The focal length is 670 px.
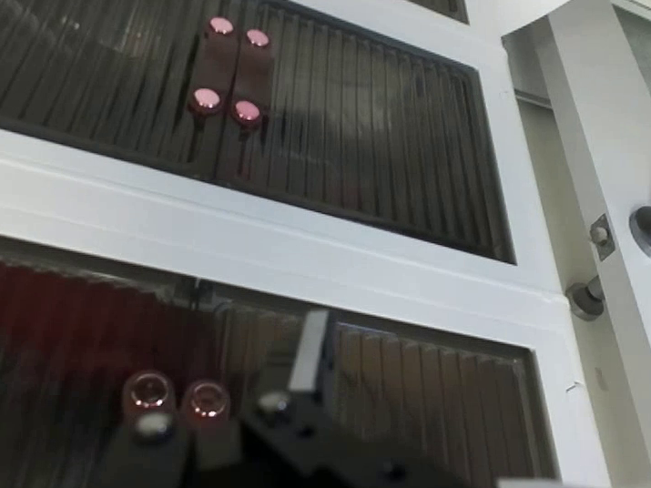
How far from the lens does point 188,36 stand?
43.7 centimetres

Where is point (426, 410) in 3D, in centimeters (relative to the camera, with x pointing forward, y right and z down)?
(33.5, 5.2, 8.5)

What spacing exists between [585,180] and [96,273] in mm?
645

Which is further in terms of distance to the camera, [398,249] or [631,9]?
[631,9]

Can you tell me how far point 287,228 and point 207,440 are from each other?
25.8 cm

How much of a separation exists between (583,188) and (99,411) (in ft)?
2.199

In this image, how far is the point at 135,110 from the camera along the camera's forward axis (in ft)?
1.278

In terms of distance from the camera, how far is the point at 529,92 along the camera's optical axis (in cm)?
94.4

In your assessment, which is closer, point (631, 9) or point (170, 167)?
point (170, 167)

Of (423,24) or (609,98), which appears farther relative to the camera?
(609,98)

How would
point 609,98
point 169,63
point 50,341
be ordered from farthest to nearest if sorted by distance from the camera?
point 609,98
point 169,63
point 50,341

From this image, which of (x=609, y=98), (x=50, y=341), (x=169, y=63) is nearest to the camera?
(x=50, y=341)

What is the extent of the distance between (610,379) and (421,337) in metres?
0.435

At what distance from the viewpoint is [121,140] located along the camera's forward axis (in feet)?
1.232

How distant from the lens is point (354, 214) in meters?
0.394

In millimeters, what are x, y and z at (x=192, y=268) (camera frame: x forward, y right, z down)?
(342, -66, 12)

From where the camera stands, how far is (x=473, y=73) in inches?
20.46

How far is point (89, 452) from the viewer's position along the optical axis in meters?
0.283

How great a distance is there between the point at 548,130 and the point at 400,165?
570 millimetres

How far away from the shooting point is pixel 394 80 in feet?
1.579

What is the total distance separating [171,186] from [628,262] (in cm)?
54.3

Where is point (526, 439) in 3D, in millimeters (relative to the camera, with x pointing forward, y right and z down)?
(339, 105, 102)

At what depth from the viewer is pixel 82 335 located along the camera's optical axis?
1.016 feet
